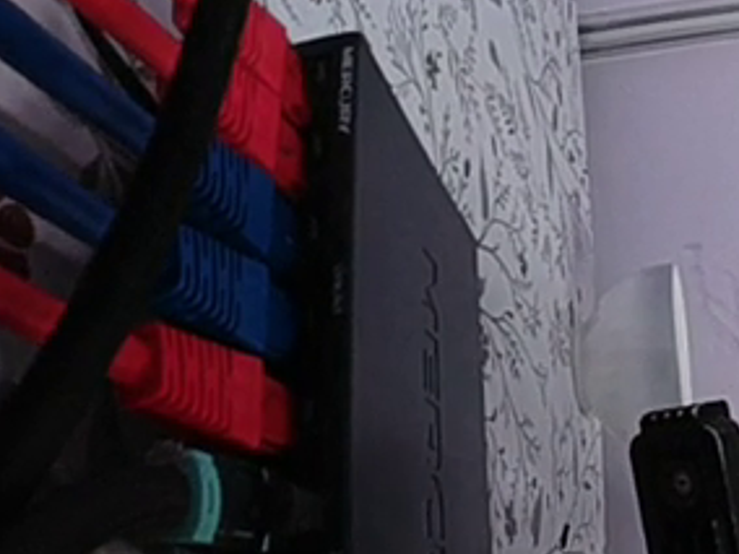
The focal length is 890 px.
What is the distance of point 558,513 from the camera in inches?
17.24

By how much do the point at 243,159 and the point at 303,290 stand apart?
2.4 cm

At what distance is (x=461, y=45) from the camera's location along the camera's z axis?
344 millimetres

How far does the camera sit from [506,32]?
43.0 centimetres

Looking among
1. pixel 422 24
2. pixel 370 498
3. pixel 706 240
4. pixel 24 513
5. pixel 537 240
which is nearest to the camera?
pixel 24 513

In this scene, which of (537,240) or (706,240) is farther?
(706,240)

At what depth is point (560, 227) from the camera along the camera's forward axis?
1.694 feet

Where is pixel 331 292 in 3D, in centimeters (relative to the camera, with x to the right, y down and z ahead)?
(-0.6, 0.2, 13.9)

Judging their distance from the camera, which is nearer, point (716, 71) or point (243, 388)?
point (243, 388)

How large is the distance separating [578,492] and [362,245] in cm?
38.6

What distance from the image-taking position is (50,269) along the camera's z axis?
120mm

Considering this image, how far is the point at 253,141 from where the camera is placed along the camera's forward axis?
130mm

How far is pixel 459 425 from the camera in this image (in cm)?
19.1

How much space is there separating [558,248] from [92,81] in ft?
1.398

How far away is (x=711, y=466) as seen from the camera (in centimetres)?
22.8

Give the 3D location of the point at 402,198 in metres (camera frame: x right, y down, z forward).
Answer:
(0.006, -0.015, 0.168)

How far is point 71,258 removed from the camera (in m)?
0.125

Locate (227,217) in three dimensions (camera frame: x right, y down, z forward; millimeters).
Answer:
(-20, -8, 122)

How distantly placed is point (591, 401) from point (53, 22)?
1.445 feet

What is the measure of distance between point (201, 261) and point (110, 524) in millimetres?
45

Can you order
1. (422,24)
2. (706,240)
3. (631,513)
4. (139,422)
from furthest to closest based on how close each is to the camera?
(706,240) → (631,513) → (422,24) → (139,422)

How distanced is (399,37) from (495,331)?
0.435 feet
